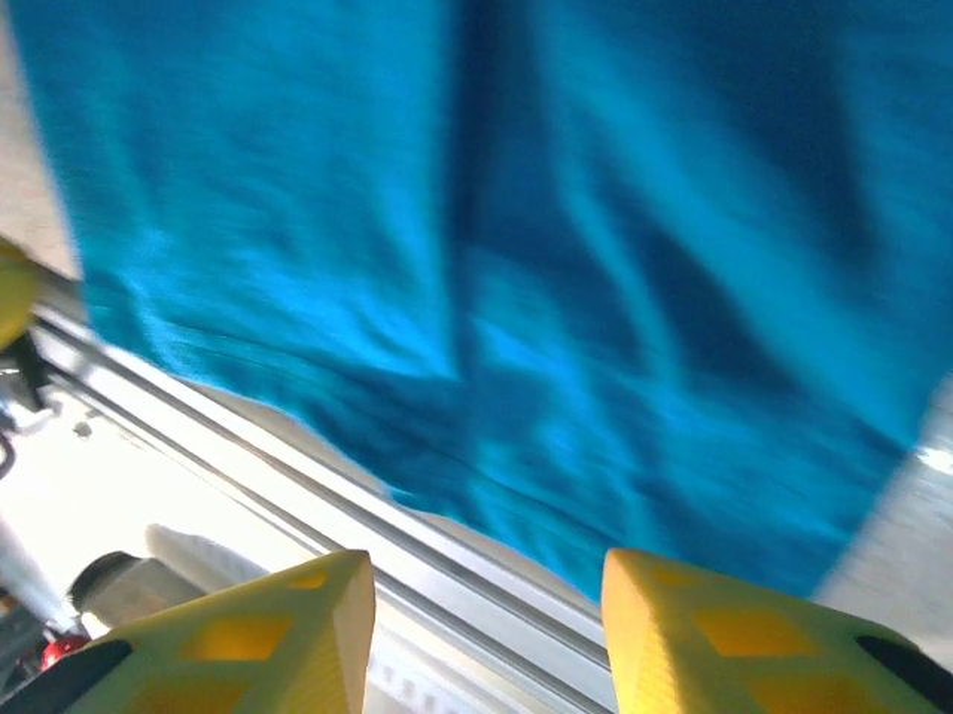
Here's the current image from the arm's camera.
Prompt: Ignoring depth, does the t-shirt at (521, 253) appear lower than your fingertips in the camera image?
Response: no

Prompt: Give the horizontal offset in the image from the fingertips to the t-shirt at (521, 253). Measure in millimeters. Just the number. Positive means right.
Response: +7

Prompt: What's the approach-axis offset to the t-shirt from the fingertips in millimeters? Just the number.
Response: 43

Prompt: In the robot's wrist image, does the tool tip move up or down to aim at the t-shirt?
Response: up

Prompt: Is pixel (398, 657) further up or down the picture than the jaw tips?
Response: down

